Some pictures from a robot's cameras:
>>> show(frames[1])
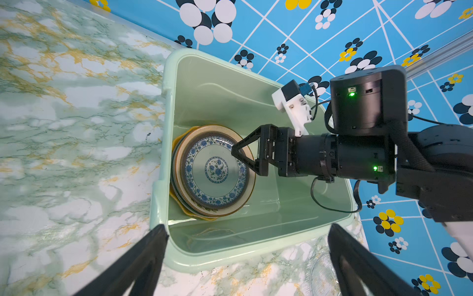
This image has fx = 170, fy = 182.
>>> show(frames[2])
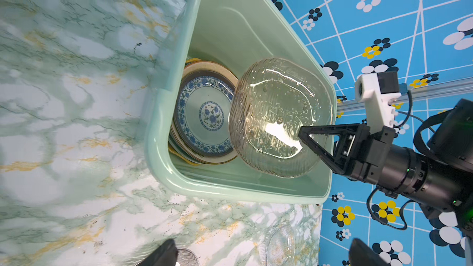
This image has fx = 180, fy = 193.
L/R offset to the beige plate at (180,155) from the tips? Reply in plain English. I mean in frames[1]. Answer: That's 12.1 cm to the left.
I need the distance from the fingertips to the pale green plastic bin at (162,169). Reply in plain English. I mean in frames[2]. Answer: Looks like 9.9 cm.
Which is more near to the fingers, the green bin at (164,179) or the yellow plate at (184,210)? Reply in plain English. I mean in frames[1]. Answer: The green bin is the closer one.
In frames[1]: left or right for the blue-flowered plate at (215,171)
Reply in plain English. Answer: My answer: left.
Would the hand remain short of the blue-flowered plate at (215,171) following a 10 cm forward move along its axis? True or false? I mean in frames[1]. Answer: True
